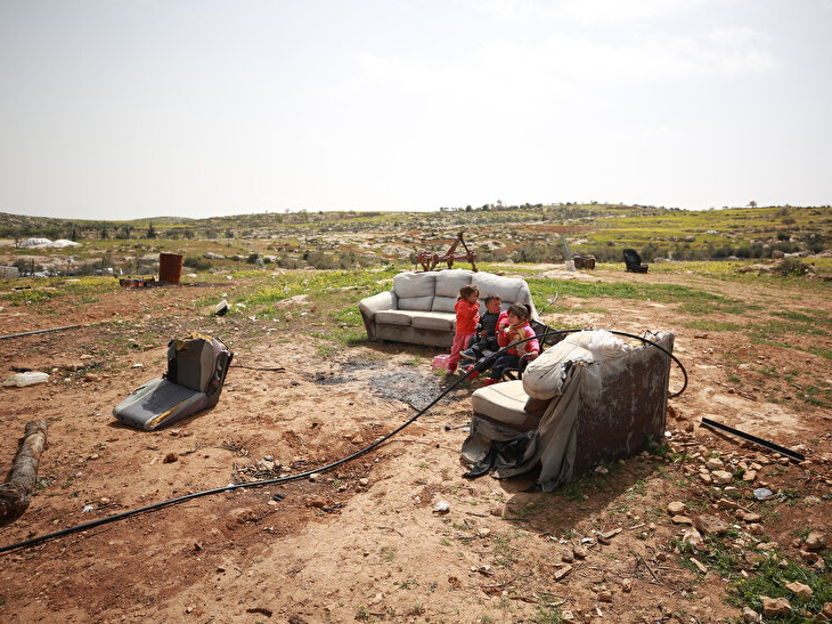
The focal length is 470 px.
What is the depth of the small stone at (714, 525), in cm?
356.6
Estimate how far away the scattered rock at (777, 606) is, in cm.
274.4
